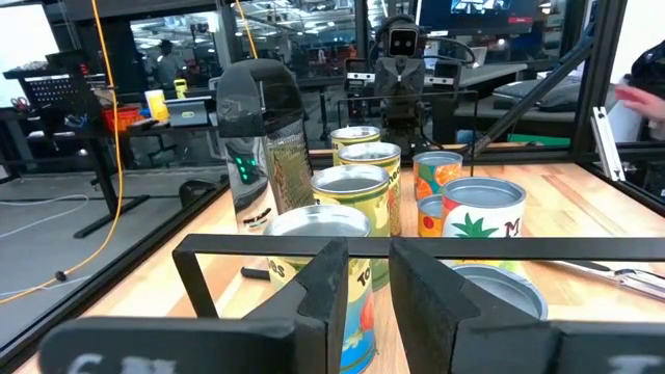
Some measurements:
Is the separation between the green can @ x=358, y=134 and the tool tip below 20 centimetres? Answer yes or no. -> No
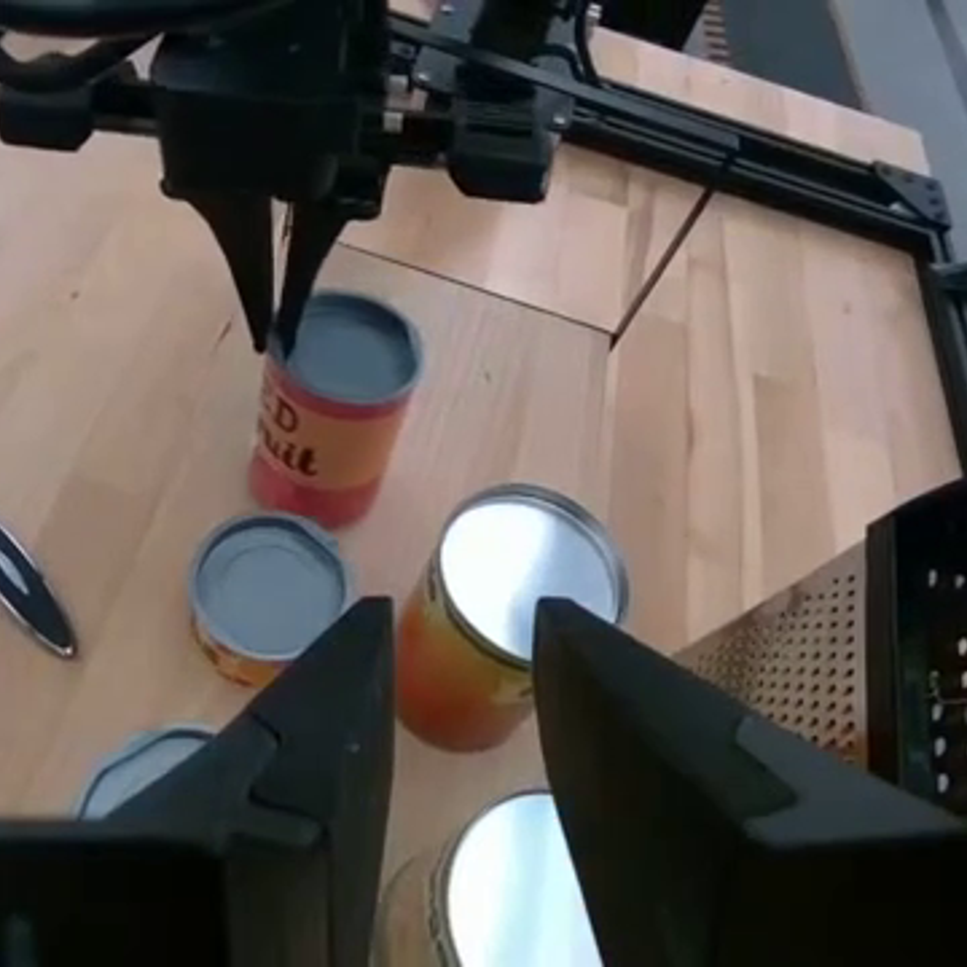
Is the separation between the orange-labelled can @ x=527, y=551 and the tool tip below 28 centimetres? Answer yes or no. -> Yes
